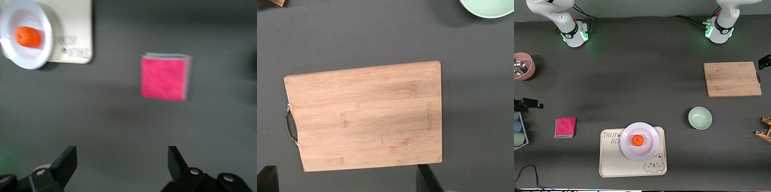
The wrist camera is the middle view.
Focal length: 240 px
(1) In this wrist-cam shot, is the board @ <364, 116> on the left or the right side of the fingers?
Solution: The board @ <364, 116>? right.
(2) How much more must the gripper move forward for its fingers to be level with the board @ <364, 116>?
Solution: Looks like 359 mm.
